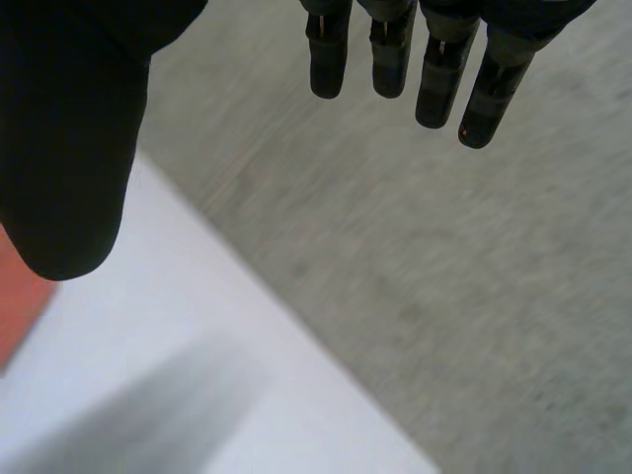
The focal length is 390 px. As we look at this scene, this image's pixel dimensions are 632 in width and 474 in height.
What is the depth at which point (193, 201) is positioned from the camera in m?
0.74

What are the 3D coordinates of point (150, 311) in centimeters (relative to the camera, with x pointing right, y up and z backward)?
(-18.3, -8.8, -43.8)

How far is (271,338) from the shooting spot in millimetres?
585

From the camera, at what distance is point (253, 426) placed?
1.371 feet

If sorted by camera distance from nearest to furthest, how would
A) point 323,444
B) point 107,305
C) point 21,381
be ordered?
point 21,381, point 107,305, point 323,444

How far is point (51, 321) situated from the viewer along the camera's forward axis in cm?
33.9

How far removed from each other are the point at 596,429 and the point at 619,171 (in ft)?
1.27

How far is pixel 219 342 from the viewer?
1.598 ft

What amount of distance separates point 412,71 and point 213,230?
43.9 centimetres

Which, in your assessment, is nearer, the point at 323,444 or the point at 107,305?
the point at 107,305

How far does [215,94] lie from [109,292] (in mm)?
433

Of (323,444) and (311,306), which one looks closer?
(323,444)

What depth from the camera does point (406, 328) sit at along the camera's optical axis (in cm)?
65.1

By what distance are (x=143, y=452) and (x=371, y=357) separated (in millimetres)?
434

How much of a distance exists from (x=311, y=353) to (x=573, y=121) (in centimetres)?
53.2

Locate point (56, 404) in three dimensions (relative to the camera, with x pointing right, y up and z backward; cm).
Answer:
(-19.3, -12.9, -29.1)

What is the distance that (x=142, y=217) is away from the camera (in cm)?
57.8

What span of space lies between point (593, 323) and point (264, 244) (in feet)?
1.76

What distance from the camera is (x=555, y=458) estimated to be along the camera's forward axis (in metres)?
0.60

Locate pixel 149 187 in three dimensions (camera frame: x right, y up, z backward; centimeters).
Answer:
(-28.2, 8.1, -67.0)

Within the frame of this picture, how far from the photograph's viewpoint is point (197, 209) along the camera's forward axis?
2.413 ft

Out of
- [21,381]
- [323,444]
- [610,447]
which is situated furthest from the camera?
[610,447]

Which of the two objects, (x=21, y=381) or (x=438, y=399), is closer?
(x=21, y=381)
